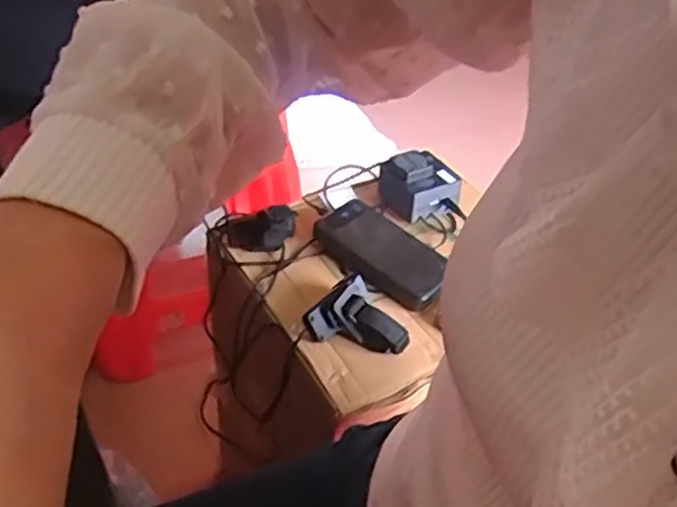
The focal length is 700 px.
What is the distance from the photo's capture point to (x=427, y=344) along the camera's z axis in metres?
0.680

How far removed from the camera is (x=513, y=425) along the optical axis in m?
0.236

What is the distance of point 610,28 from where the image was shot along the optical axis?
0.198 metres

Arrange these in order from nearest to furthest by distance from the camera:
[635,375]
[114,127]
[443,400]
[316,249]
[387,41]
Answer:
[635,375]
[114,127]
[387,41]
[443,400]
[316,249]

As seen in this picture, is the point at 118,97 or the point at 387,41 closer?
the point at 118,97

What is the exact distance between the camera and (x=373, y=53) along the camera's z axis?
320mm

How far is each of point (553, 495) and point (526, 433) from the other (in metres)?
0.022

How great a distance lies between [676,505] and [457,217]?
64.7 centimetres

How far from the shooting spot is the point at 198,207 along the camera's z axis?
28.5cm

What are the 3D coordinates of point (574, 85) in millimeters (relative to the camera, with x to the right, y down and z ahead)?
(71, -51, 207)

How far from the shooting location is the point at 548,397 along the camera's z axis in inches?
8.82

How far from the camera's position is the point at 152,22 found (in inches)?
11.03

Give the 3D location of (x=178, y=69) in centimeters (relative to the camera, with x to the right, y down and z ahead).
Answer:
(-6.1, -7.0, 26.9)

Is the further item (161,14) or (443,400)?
(443,400)

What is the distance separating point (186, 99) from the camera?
0.269m

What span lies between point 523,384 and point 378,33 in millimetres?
168

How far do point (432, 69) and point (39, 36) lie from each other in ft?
2.016

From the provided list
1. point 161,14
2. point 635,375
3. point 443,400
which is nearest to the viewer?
point 635,375

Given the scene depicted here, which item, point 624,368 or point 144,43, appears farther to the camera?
point 144,43

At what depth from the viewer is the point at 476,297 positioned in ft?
0.844

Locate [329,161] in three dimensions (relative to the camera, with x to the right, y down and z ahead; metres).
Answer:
(-0.011, -0.113, 0.857)

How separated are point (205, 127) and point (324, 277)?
1.612 feet
